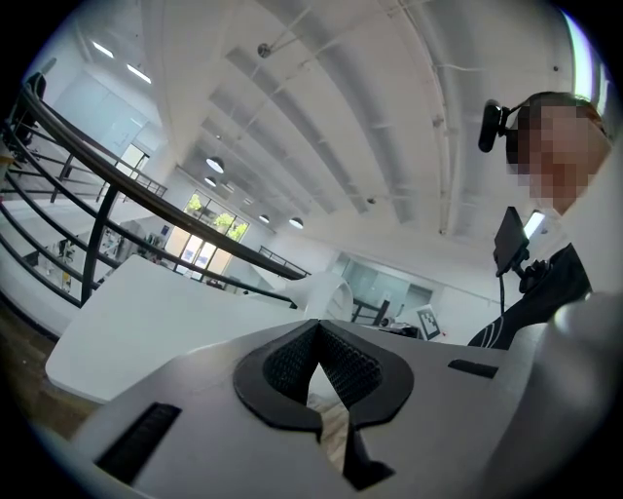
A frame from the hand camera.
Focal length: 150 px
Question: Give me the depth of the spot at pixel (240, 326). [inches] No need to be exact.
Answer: 21

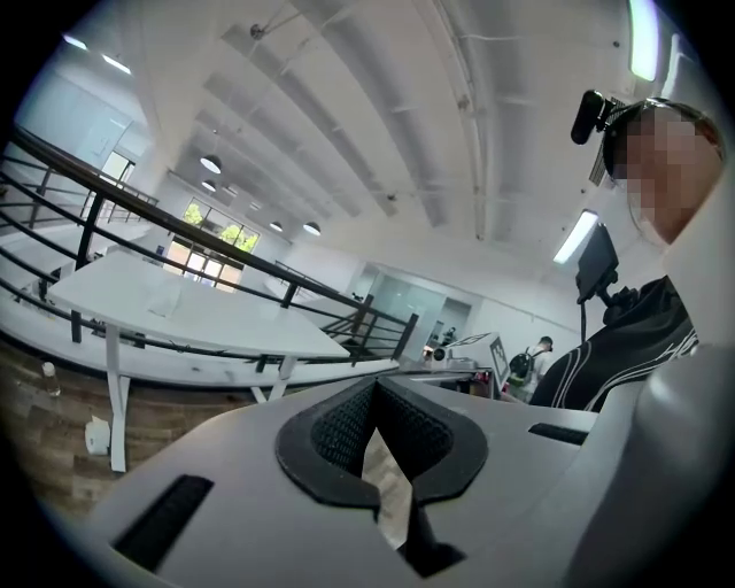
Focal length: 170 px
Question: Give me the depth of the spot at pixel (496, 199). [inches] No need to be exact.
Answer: 90

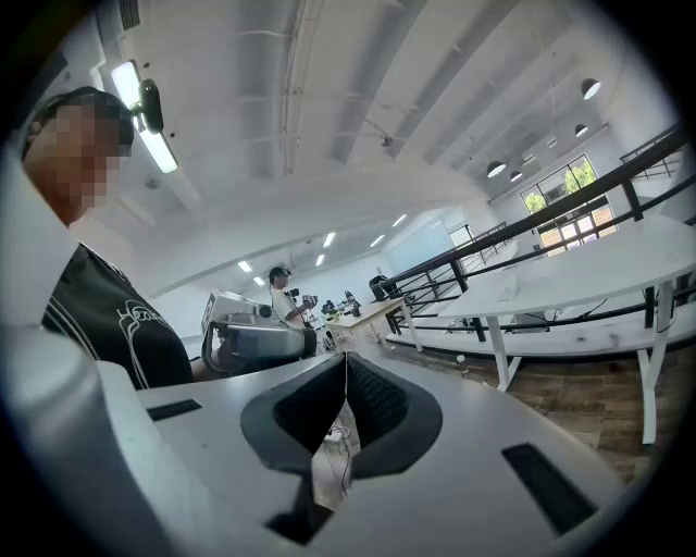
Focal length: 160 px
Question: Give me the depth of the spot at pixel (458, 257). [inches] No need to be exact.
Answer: 52

